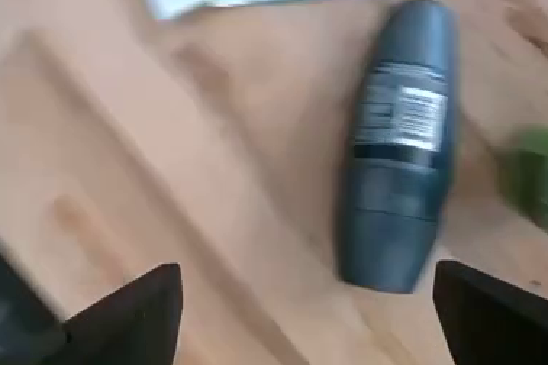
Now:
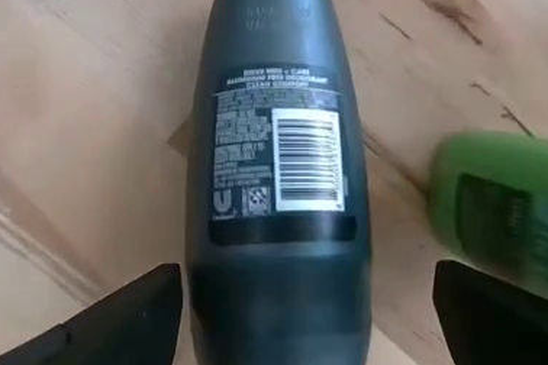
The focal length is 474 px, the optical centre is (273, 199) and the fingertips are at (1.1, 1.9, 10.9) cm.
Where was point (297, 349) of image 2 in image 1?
[391, 220]
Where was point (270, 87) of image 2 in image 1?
[403, 75]
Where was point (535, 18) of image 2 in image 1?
out of view
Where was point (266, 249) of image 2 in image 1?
[383, 162]
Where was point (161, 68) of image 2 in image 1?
[343, 59]
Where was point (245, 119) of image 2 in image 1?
[384, 90]
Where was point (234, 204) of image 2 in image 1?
[372, 135]
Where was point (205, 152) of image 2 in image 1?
[358, 107]
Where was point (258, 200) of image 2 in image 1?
[386, 134]
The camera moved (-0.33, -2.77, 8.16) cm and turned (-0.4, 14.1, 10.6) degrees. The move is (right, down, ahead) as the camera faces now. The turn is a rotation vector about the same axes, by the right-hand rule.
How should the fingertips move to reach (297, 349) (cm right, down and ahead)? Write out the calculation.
Match in image 1: (391, 220)
Lens distortion: small
Corrected for the turn = (391, 220) rotated by (0.4, -14.1, -10.6) degrees = (274, 205)
Parallax in y = 205 - 349 = -144 px
Pixels from centre = 205 - 199 = 6 px
Depth = (focal length * move down - pixels from centre * move ahead) / parallax = (474 * (-2.77) - 6 * 8.16) / (-144) = (-1312.98 - 48.96) / (-144) = -1361.94 / (-144) = 9.5 cm
Right of the camera = (x - centre x) * depth / focal length = (297 - 273) * 9.5 / 474 = 0.5 cm
Down from the camera = (y - centre y) * depth / focal length = (349 - 199) * 9.5 / 474 = 3.0 cm
Offset = (right, down, depth) - fingertips = (0.5, 3.0, 9.5) - (1.1, 1.9, 10.9) = (-0.6, 1.1, -1.4) cm
Would closing now pinch that exact spot? yes
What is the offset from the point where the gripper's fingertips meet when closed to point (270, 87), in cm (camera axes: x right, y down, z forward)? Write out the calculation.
Match in image 1: (403, 75)
Lens distortion: small
Corrected for the turn = (403, 75) rotated by (0.4, -14.1, -10.6) degrees = (260, 65)
Parallax in y = 65 - 87 = -22 px
Pixels from centre = 65 - 199 = -134 px
Depth = (focal length * move down - pixels from centre * move ahead) / parallax = (474 * (-2.77) - (-134) * 8.16) / (-22) = (-1312.98 - (-1093.44)) / (-22) = -219.54 / (-22) = 10.0 cm
Right of the camera = (x - centre x) * depth / focal length = (270 - 273) * 10.0 / 474 = -0.1 cm
Down from the camera = (y - centre y) * depth / focal length = (87 - 199) * 10.0 / 474 = -2.4 cm
Offset = (right, down, depth) - fingertips = (-0.1, -2.4, 10.0) - (1.1, 1.9, 10.9) = (-1.2, -4.3, -0.9) cm
Would closing now pinch that exact spot? no
